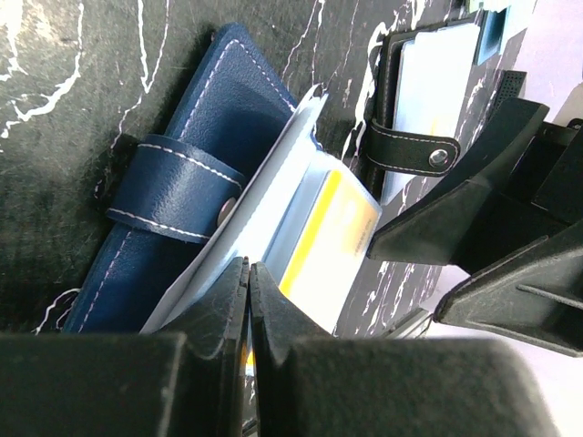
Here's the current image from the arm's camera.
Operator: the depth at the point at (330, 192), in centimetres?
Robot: ~16.2 centimetres
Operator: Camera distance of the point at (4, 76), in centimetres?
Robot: ~6.7 centimetres
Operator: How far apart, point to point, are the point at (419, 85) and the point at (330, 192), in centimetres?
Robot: ~12.0 centimetres
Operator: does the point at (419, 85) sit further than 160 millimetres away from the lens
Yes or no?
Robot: yes
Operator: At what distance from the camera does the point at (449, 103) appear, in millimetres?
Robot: ~304 millimetres
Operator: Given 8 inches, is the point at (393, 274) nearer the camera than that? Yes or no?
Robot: no
